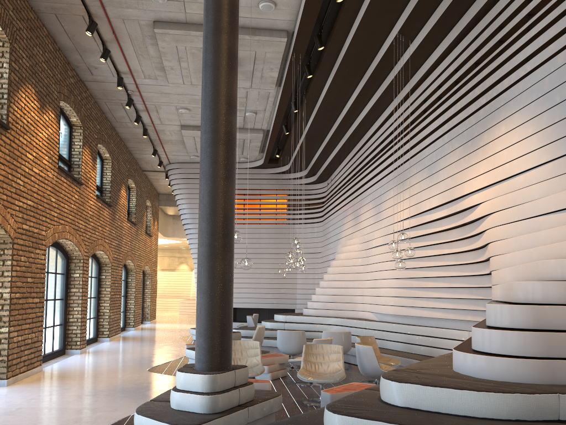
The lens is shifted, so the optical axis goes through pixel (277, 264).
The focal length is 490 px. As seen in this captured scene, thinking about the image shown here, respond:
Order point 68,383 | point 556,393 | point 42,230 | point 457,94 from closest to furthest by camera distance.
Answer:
1. point 556,393
2. point 457,94
3. point 68,383
4. point 42,230

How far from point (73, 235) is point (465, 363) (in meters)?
9.13

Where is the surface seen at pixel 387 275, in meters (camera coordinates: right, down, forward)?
(2.25, 0.21, 10.00)

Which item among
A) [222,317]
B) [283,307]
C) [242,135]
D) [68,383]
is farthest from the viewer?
[283,307]

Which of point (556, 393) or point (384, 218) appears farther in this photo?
point (384, 218)

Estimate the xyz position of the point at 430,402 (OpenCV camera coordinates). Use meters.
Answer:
(1.00, 0.89, 3.16)

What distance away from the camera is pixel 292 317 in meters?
12.3

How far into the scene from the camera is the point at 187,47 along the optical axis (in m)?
9.05

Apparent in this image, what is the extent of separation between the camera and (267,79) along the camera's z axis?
10.4 metres

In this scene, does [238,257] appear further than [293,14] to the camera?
Yes

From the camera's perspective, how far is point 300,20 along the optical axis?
26.2 ft

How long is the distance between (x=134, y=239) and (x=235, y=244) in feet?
12.0

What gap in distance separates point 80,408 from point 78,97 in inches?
289

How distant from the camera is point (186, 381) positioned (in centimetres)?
468

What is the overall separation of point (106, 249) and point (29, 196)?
216 inches

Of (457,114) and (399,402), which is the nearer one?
(399,402)

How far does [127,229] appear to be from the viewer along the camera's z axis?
1635cm

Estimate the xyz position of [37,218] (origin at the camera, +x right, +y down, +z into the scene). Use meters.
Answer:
(-4.20, -0.81, 8.52)

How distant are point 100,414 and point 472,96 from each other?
6.31m

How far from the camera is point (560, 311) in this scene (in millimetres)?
3451

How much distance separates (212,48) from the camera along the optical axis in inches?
196

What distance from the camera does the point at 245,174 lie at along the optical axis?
58.0ft

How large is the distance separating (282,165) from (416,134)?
894 centimetres
